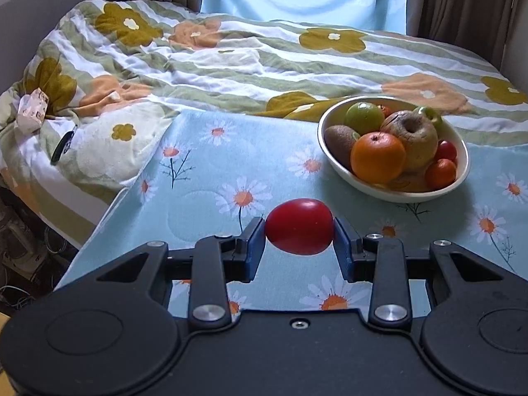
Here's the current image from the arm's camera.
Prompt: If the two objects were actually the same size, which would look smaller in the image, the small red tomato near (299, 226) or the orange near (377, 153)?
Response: the orange

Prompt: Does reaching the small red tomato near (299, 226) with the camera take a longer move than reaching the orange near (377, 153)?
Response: no

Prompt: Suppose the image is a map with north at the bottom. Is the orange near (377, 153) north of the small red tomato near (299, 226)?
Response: no

